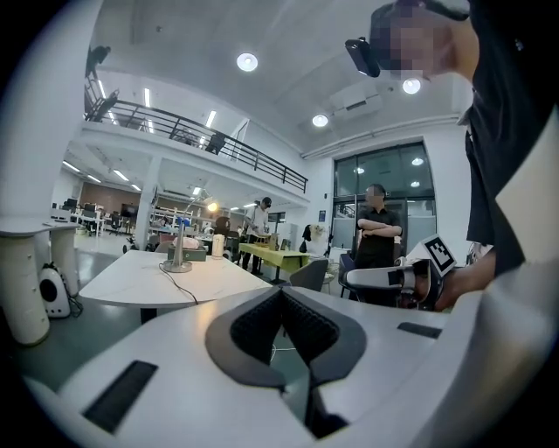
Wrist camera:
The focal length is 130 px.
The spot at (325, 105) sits 11.3 feet from the camera.
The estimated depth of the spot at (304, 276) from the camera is 3.4 feet.
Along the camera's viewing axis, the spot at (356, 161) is 14.8 feet out.
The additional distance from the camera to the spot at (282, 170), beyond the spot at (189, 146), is 7.4 feet.
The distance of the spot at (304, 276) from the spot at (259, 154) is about 14.1 feet.
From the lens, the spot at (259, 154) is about 13.7 feet away.
